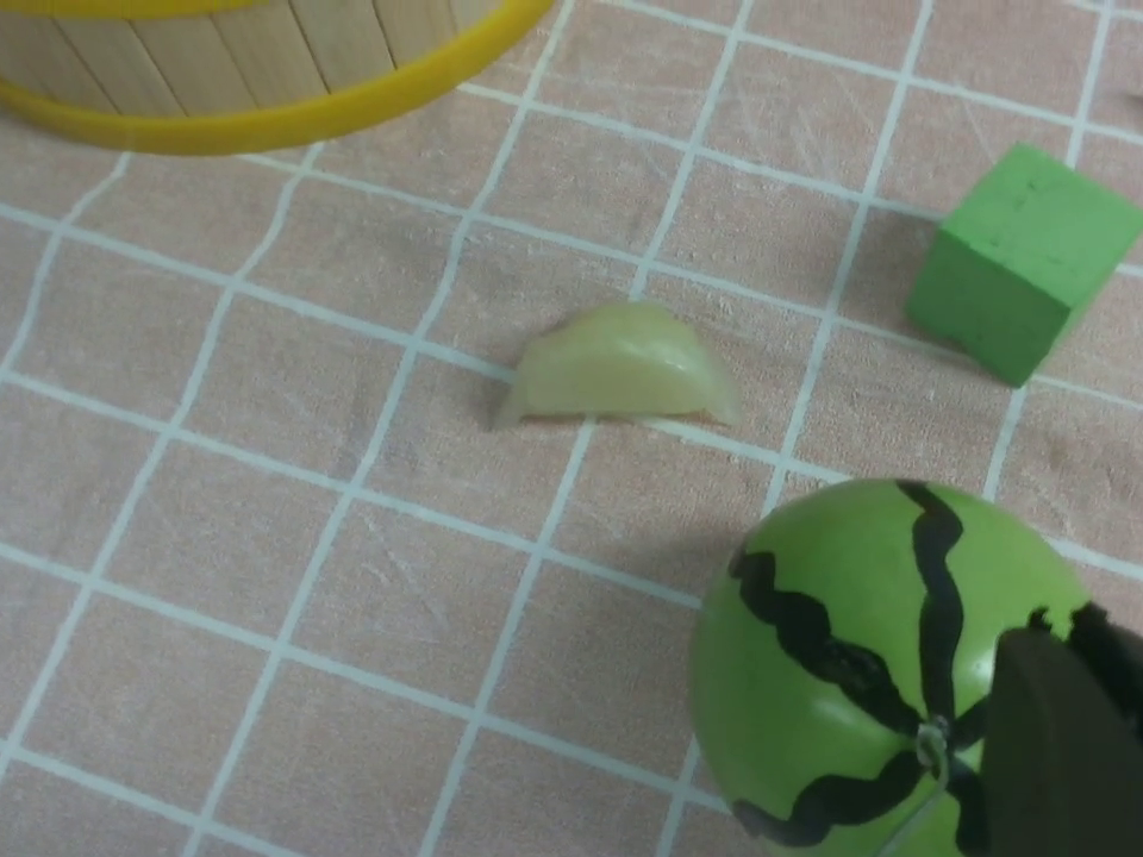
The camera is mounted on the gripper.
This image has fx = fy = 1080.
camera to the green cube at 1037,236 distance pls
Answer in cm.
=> 24
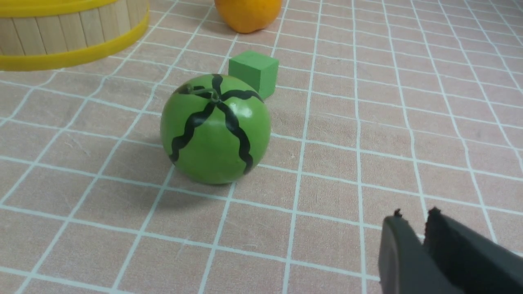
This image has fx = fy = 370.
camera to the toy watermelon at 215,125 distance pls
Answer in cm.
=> 23
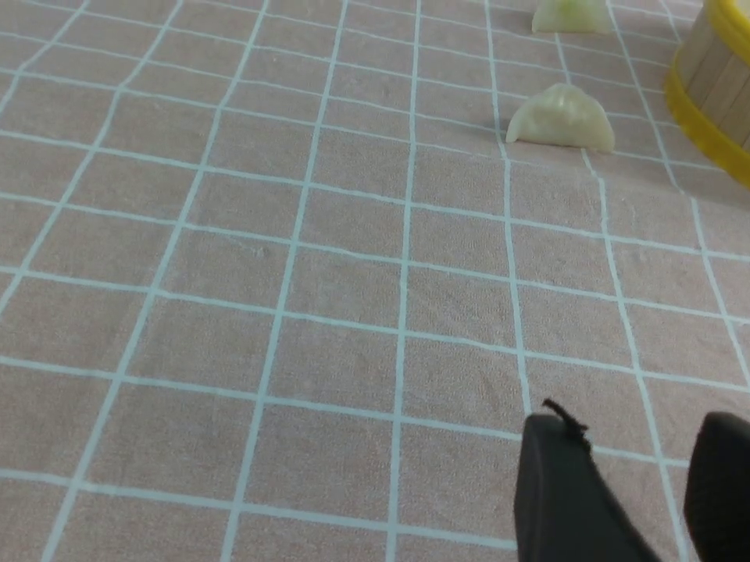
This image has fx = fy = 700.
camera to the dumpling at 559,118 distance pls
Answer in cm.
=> 39
